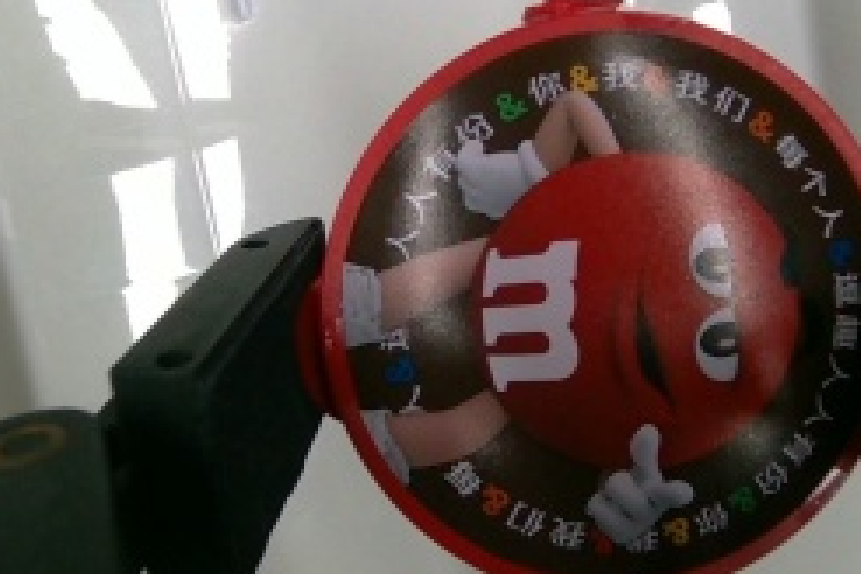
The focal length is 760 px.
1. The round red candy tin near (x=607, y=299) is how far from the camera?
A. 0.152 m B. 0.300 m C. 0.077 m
C. 0.077 m
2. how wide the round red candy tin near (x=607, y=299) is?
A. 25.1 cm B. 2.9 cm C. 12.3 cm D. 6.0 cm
D. 6.0 cm
